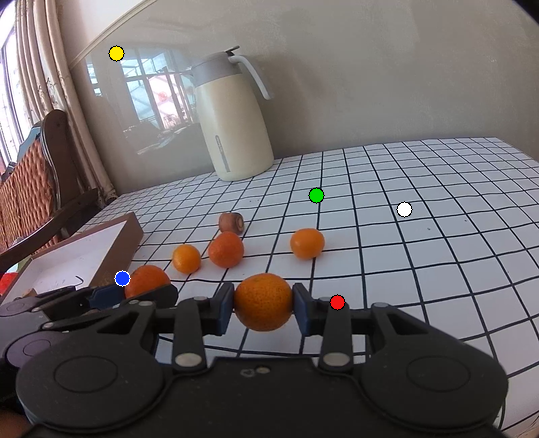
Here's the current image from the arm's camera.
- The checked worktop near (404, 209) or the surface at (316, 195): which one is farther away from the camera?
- That's the surface at (316, 195).
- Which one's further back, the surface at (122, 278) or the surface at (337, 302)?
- I'd go with the surface at (122, 278).
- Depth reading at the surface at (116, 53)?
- Maybe 0.519m.
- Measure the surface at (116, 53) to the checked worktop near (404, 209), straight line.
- Around 0.834m.
